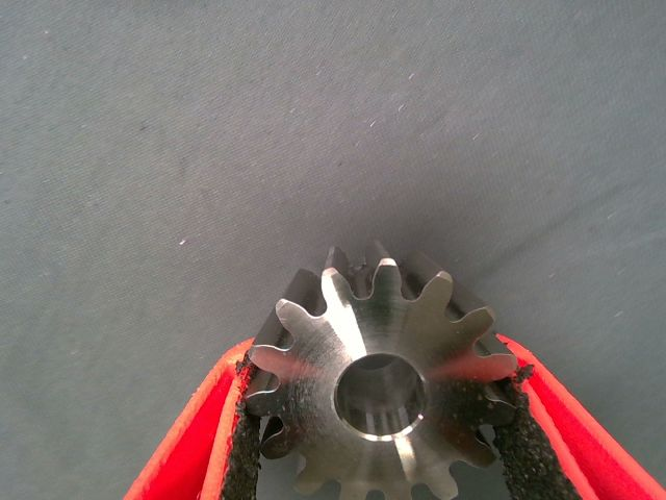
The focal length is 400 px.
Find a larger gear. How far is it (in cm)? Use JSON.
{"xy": [379, 384], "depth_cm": 8.2}
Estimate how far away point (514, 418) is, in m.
0.072
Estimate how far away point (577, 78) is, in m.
0.119
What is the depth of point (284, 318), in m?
0.069
